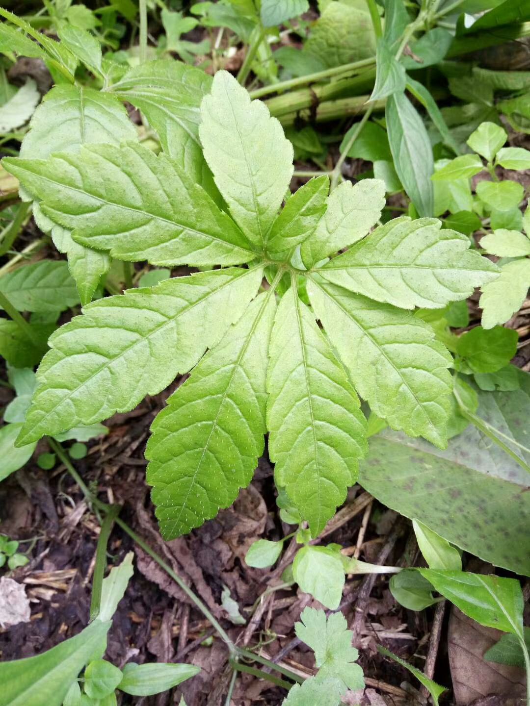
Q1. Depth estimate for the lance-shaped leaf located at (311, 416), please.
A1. Roughly 17.8 cm from the viewpoint.

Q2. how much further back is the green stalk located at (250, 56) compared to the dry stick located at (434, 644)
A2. Roughly 3.8 cm farther from the camera.

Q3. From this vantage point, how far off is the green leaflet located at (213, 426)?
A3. Approximately 17.9 cm.

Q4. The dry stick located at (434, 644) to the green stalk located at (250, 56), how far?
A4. I get 22.4 cm.

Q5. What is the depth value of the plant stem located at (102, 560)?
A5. The camera is 23.1 cm from the plant stem located at (102, 560).

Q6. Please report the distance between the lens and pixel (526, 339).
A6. 24.6 cm from the camera.

